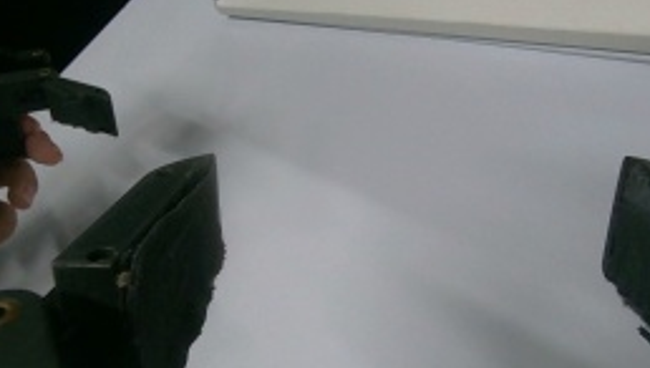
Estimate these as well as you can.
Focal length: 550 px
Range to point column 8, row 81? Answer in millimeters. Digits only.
284

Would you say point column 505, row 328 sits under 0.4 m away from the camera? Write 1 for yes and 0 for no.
1

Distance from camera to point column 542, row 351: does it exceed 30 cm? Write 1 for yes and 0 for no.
0

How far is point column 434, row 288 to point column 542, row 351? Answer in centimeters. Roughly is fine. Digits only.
4

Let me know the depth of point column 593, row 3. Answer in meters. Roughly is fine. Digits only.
0.20

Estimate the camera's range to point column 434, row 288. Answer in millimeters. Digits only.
186

